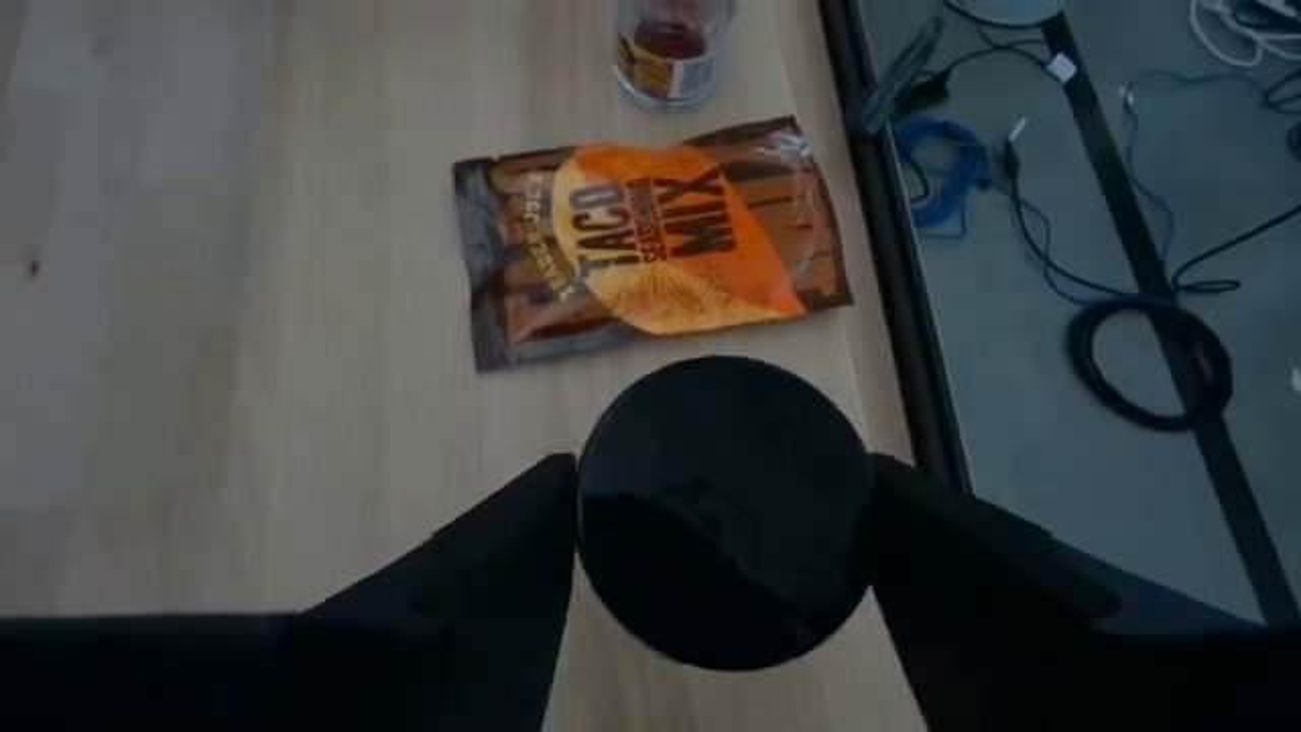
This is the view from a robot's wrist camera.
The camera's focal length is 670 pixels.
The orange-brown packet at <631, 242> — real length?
The real-world length of the orange-brown packet at <631, 242> comes to approximately 12.4 cm.
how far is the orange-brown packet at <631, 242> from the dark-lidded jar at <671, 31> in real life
The vector from the dark-lidded jar at <671, 31> to the orange-brown packet at <631, 242> has a length of 7.3 cm.
